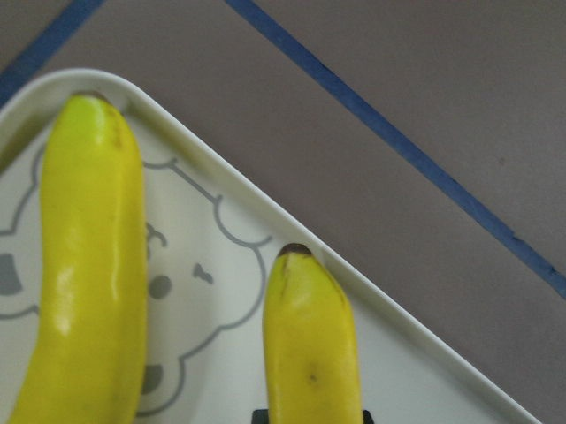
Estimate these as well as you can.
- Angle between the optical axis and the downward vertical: 14 degrees
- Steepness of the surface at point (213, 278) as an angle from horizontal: 0 degrees
